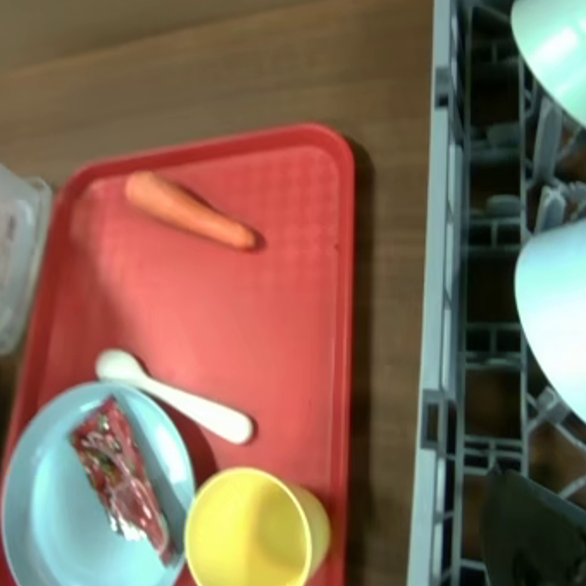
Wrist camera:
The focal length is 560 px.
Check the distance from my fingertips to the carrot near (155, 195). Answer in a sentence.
The distance from the fingertips to the carrot near (155, 195) is 15.8 inches.
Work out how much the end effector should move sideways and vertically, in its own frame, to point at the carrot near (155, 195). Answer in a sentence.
To center the carrot near (155, 195) on the tool axis, the gripper moves 2.4 inches to the left and 2.1 inches down.
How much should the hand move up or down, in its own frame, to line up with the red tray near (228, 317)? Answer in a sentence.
The up/down move of the end effector in its own frame that lines it up with the red tray near (228, 317) is 5.4 inches down.
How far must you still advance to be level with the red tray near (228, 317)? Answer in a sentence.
In the pointing direction, the distance still to close between the jaws and the red tray near (228, 317) is 12.9 inches.
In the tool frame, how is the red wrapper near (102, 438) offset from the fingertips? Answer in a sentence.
In the end effector's frame, the offset from the fingertips to the red wrapper near (102, 438) is 4.0 inches to the left, 8.9 inches down and 11.4 inches forward.
